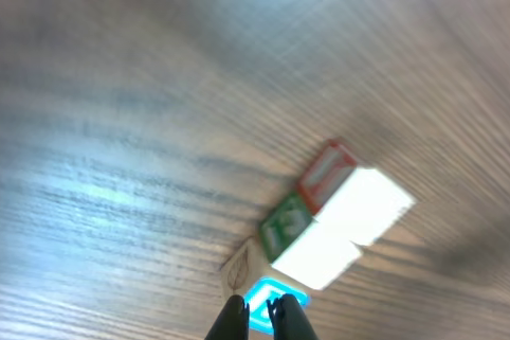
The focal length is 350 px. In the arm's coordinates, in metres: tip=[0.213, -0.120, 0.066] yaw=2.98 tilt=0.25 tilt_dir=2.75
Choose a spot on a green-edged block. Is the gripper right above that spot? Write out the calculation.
Green-edged block: at (287, 222)
Going straight down, the gripper lands at: (215, 183)
Error right in the picture ≈ 0.030 m
Error up in the picture ≈ -0.015 m
Picture right, in the arm's axes = (cos(yaw), sin(yaw)) = (cos(2.98), sin(2.98)) = (-0.987, 0.161)
Picture up, in the arm's axes = (-sin(yaw), cos(yaw)) = (-0.161, -0.987)
Move = error right * picture right + error up * picture up = 0.030 * (-0.987, 0.161) + (-0.015) * (-0.161, -0.987) = (-0.027, 0.020) m
New position = tip + move = (0.213, -0.120) + (-0.027, 0.020) = (0.186, -0.100) m
Length of the move = sqrt((-0.027)^2 + 0.020^2) = 0.034 m
Lined up (within 0.02 m)? 0.034 >= 0.02, so no
